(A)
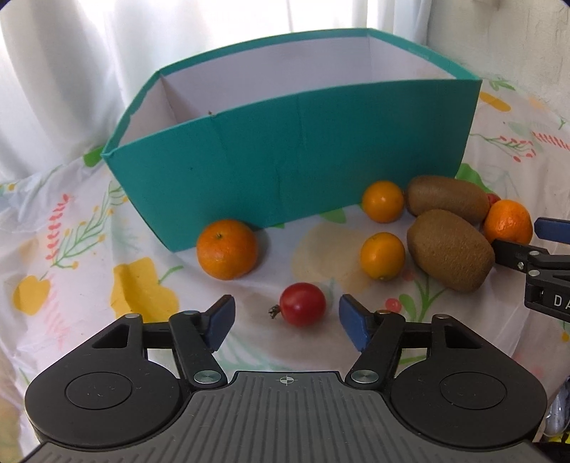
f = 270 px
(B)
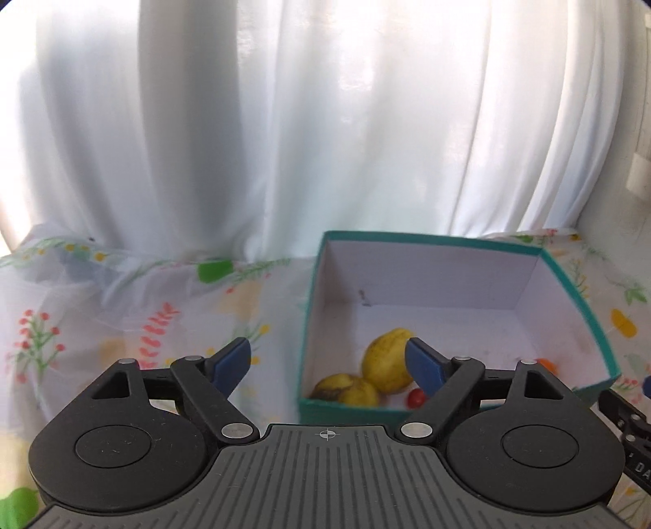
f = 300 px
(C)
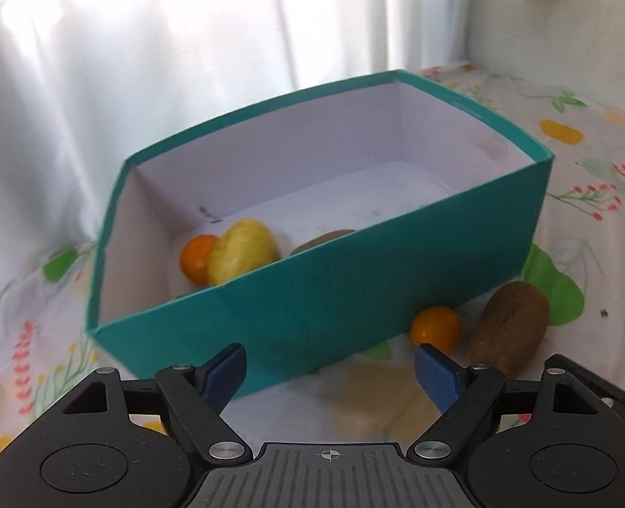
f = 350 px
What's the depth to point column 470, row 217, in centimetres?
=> approximately 17.5 centimeters
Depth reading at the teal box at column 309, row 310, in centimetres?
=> approximately 17.9 centimeters
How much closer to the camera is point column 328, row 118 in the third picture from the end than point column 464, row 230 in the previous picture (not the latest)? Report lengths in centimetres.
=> 37.7 centimeters
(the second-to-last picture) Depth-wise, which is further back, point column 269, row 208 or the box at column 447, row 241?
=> point column 269, row 208
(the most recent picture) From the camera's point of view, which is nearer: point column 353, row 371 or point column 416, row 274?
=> point column 416, row 274
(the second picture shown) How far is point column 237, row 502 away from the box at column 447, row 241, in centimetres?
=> approximately 34.0 centimeters
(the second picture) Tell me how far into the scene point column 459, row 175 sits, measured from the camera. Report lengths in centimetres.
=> approximately 44.3 centimeters
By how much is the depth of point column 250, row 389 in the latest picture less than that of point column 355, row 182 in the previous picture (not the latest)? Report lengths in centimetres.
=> 20.5 centimeters
